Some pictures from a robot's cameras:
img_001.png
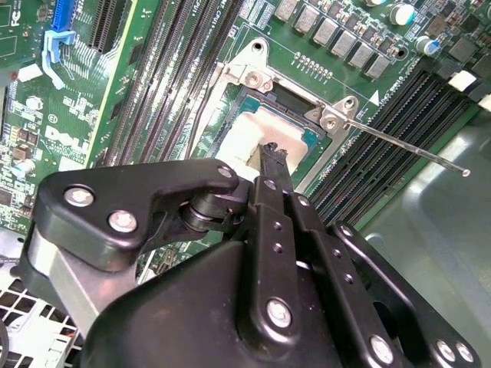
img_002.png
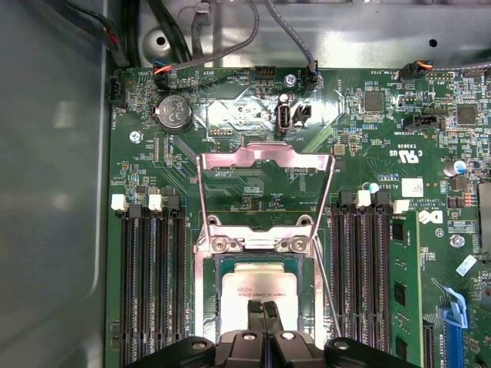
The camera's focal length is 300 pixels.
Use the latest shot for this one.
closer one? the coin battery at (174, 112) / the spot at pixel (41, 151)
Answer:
spot at pixel (41, 151)
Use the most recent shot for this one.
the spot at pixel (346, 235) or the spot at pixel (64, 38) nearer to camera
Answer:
spot at pixel (64, 38)
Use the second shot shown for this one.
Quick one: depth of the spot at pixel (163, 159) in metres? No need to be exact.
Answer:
0.18
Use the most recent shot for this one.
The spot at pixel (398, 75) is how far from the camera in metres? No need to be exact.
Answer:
0.19
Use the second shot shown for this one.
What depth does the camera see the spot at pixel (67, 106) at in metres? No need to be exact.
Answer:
0.15
